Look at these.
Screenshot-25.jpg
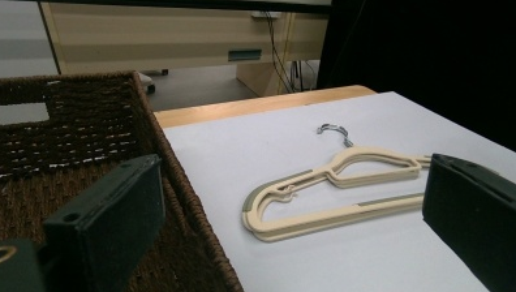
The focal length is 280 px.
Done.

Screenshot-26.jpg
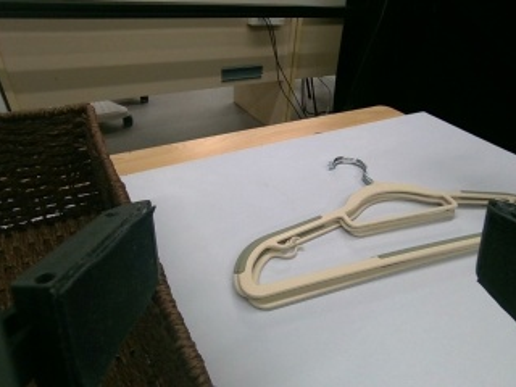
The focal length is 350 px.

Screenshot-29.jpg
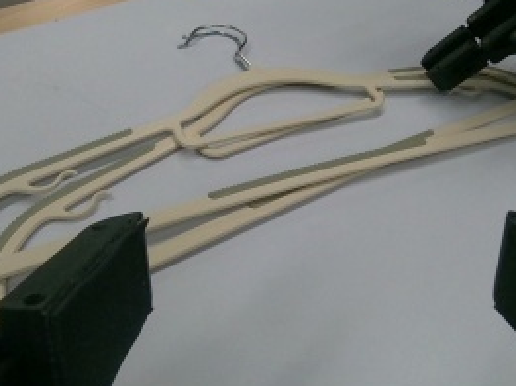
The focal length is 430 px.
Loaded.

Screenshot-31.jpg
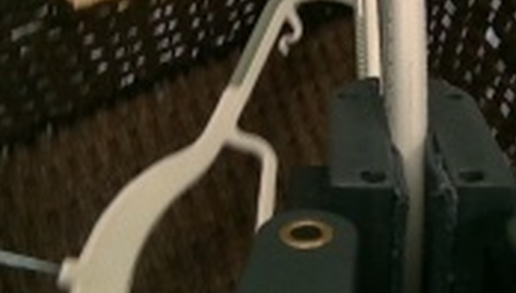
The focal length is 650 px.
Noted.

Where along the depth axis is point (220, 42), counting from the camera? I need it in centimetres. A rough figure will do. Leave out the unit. 38
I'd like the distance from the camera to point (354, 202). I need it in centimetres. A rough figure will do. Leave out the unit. 8
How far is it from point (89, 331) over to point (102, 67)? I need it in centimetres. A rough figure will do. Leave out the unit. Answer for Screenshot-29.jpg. 31
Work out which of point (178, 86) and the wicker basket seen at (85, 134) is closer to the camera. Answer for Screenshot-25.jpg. wicker basket seen at (85, 134)
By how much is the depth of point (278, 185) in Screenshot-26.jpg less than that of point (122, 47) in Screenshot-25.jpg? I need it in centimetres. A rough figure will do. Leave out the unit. 86
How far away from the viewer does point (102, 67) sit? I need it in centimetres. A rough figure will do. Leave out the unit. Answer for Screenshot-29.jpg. 34
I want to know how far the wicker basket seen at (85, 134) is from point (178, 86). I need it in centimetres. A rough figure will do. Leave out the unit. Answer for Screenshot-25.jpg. 181
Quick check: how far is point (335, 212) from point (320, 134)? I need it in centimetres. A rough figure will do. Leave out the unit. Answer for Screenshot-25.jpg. 19
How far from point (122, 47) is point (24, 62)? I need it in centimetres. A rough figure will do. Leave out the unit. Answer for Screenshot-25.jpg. 37
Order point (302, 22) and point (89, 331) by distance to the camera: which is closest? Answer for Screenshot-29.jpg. point (89, 331)
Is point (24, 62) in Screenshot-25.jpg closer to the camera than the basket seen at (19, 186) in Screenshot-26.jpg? no
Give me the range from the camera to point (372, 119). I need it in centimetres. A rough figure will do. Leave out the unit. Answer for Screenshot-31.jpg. 10
